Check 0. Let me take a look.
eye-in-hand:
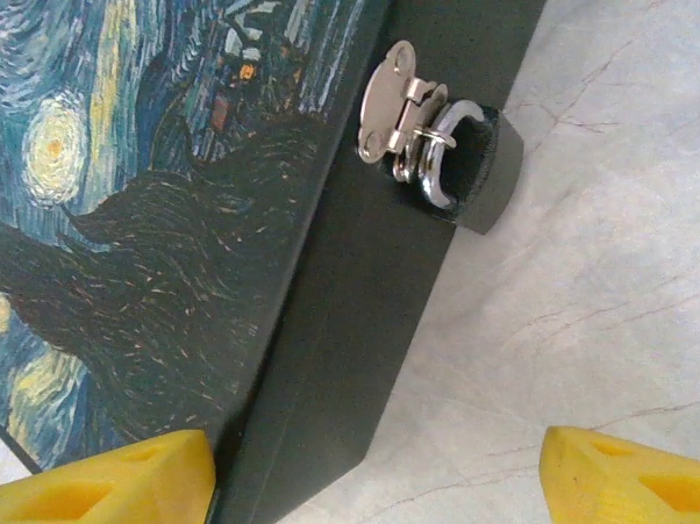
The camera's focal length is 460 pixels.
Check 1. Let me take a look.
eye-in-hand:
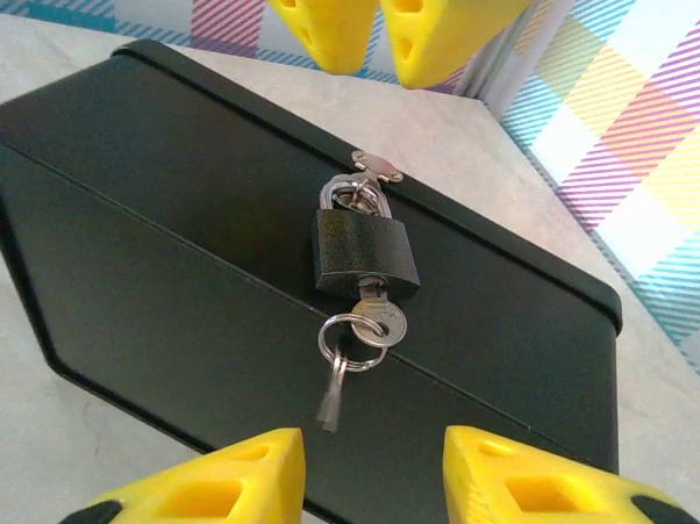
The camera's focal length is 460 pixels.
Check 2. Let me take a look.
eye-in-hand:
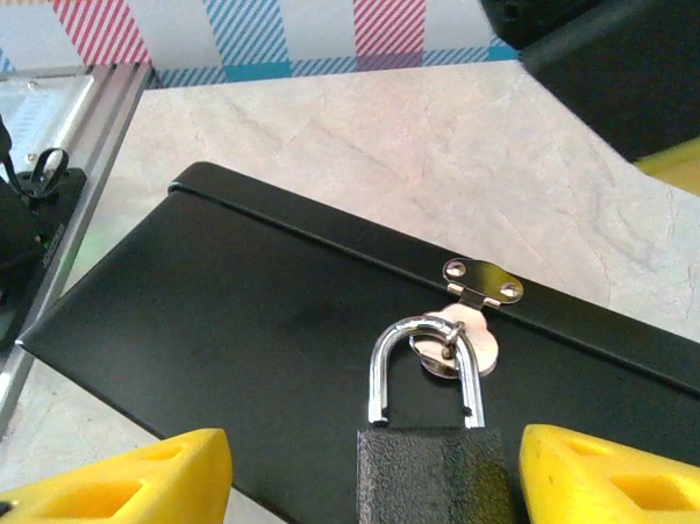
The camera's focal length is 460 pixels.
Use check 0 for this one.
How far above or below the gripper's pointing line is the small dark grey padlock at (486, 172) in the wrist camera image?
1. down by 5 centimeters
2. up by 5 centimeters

2.

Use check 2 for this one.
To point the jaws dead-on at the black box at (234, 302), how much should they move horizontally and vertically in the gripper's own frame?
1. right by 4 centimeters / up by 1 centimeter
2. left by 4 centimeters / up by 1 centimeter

2.

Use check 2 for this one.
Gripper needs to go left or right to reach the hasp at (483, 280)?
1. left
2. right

2.

